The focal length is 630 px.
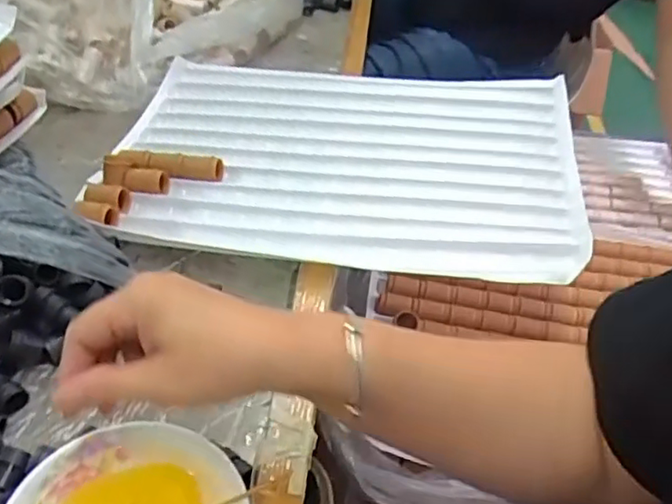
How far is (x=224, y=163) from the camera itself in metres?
0.609

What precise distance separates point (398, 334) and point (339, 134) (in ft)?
1.172

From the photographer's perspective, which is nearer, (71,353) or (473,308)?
(71,353)

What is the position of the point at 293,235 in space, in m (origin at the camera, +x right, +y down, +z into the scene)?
(-0.036, -0.014, 0.525)

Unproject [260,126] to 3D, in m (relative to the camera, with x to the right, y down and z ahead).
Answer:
(-0.081, -0.135, 0.667)

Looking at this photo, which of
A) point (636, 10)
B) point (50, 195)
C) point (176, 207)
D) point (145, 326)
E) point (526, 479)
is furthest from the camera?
point (636, 10)

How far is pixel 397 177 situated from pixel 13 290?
0.339 m

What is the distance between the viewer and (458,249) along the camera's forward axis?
20.06 inches

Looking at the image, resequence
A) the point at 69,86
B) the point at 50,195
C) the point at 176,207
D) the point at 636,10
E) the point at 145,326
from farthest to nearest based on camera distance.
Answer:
the point at 636,10
the point at 69,86
the point at 176,207
the point at 50,195
the point at 145,326

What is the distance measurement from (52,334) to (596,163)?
87.9 centimetres

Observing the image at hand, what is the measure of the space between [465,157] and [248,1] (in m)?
0.418

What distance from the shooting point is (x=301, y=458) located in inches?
15.21

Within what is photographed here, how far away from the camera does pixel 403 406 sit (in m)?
0.326

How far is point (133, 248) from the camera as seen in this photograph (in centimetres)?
53.5

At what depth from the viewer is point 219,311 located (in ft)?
1.016

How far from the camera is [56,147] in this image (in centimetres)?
63.8

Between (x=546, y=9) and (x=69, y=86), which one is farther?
(x=546, y=9)

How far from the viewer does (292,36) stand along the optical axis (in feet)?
2.933

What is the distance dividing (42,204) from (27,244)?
0.058 m

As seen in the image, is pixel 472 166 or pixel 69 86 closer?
pixel 472 166

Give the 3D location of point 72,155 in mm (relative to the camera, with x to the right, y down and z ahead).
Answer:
(-271, -100, 636)

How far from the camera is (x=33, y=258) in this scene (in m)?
0.418

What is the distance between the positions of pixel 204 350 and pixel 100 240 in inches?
8.89
